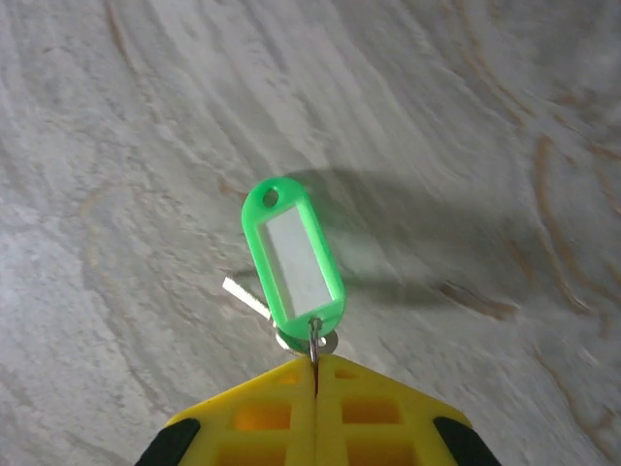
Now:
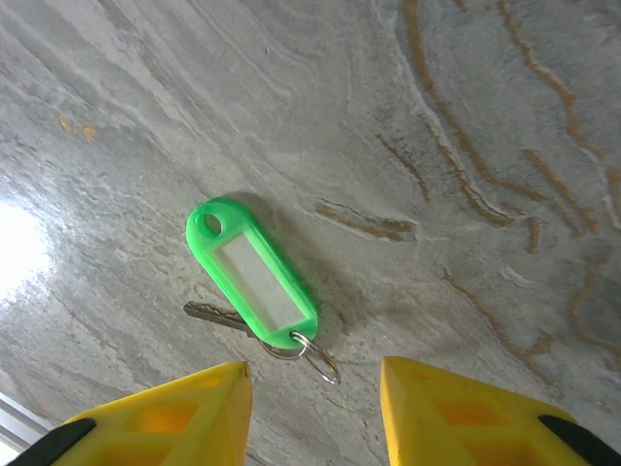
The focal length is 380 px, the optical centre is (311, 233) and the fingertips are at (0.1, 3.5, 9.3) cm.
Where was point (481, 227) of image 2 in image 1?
[568, 315]
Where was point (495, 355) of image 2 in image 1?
[566, 430]
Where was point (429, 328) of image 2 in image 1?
[513, 401]
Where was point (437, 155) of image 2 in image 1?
[542, 258]
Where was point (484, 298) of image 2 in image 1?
[563, 375]
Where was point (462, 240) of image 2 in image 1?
[552, 324]
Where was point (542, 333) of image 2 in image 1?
[606, 409]
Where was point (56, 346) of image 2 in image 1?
[88, 409]
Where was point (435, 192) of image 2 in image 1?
[537, 285]
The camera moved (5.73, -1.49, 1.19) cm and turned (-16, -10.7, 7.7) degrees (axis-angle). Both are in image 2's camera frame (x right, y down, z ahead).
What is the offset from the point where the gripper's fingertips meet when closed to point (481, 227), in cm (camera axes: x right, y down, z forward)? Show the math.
In image 1: (568, 315)
Lens distortion: small
Corrected for the turn = (568, 315) rotated by (16, 10.7, -7.7) degrees = (688, 166)
Disparity in x = 688 - 481 = 207 px
Pixels from centre = 688 - 311 = 377 px
Depth = (focal length * move right - pixels from centre * move ahead) / disparity = (380 * 5.73 - 377 * 1.19) / 207 = (2177.4 - 448.63) / 207 = 1728.77 / 207 = 8.4 cm
Right of the camera = (x - centre x) * depth / focal length = (481 - 311) * 8.4 / 380 = 3.8 cm
Down from the camera = (y - centre y) * depth / focal length = (227 - 233) * 8.4 / 380 = -0.1 cm
From the fingertips = (right, down, depth) - fingertips = (3.8, -0.1, 8.4) - (0.1, 3.5, 9.3) = (3.7, -3.6, -0.9) cm
Is that point where the fingertips would close? no
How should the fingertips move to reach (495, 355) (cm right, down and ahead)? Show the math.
In image 1: (566, 430)
Lens distortion: small
Corrected for the turn = (566, 430) rotated by (16, 10.7, -7.7) degrees = (673, 288)
Disparity in x = 673 - 495 = 178 px
Pixels from centre = 673 - 311 = 362 px
Depth = (focal length * move right - pixels from centre * move ahead) / disparity = (380 * 5.73 - 362 * 1.19) / 178 = (2177.4 - 430.78) / 178 = 1746.62 / 178 = 9.8 cm
Right of the camera = (x - centre x) * depth / focal length = (495 - 311) * 9.8 / 380 = 4.7 cm
Down from the camera = (y - centre y) * depth / focal length = (355 - 233) * 9.8 / 380 = 3.1 cm
From the fingertips = (right, down, depth) - fingertips = (4.7, 3.1, 9.8) - (0.1, 3.5, 9.3) = (4.6, -0.4, 0.5) cm
Is that point where the fingertips would close? maybe
